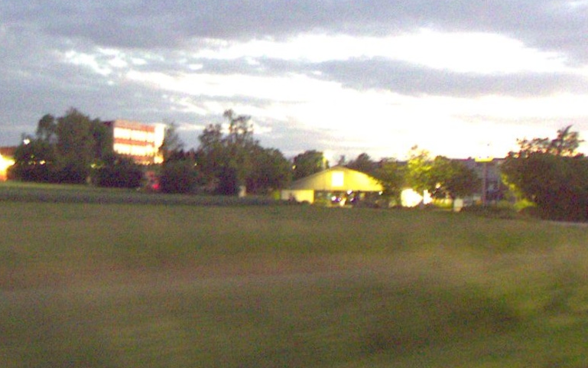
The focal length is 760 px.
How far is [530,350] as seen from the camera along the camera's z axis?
903 centimetres

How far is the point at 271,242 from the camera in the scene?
17153mm

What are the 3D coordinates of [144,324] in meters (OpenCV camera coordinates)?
(-1.36, 1.24, 6.83)

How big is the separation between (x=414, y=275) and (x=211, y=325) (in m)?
3.61

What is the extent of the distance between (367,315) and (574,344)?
2267mm

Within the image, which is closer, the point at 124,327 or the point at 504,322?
the point at 124,327

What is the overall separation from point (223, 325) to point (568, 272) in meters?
8.18

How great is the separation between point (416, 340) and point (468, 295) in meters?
1.73

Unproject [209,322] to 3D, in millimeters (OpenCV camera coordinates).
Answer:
(-851, 1341, 7646)

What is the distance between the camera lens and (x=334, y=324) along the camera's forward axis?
8.76 m

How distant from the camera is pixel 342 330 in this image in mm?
8852

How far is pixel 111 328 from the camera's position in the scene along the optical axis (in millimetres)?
7300

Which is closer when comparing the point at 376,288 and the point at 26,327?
the point at 26,327

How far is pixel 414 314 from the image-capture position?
9.96 m

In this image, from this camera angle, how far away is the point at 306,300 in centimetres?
947

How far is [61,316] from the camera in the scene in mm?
6338

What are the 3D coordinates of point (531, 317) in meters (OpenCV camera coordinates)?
(3.34, 1.86, 11.96)

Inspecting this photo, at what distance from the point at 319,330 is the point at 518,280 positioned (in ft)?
19.1

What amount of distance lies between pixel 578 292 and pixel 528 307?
2.59 meters

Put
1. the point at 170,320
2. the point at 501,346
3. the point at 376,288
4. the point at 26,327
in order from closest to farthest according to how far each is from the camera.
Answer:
the point at 26,327 → the point at 170,320 → the point at 501,346 → the point at 376,288

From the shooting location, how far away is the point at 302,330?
834cm

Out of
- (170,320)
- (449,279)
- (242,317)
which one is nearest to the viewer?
(170,320)
